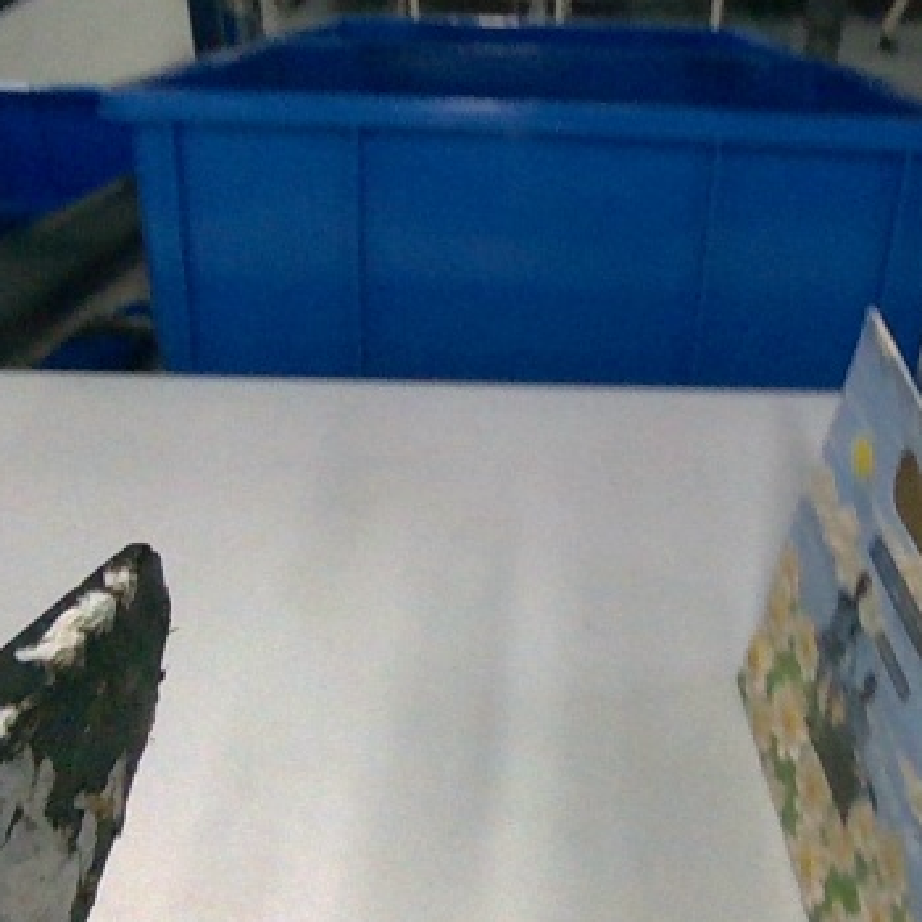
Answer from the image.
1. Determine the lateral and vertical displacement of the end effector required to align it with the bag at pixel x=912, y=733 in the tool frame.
Move the gripper 8.7cm right and 14.5cm down.
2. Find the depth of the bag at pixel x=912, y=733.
That's 25.7cm.
